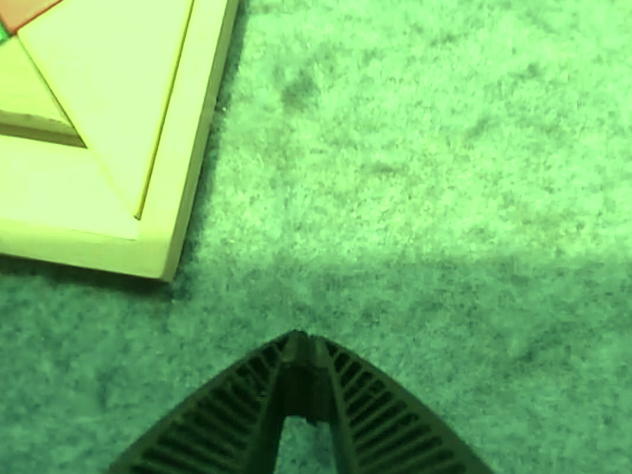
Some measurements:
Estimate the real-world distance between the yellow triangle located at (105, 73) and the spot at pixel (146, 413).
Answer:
roughly 0.094 metres
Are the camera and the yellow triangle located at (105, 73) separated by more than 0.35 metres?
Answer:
no
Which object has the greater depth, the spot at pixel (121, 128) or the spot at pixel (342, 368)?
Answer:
the spot at pixel (121, 128)
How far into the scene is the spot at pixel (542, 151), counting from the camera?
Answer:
roughly 0.144 metres
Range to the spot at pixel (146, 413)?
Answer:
roughly 0.140 metres
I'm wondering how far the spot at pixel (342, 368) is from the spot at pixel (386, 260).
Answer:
roughly 0.037 metres
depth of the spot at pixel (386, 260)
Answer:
roughly 0.142 metres
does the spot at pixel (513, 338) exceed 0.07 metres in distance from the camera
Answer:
yes
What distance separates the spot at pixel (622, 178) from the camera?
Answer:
roughly 0.140 metres
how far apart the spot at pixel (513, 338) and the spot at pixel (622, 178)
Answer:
roughly 0.053 metres
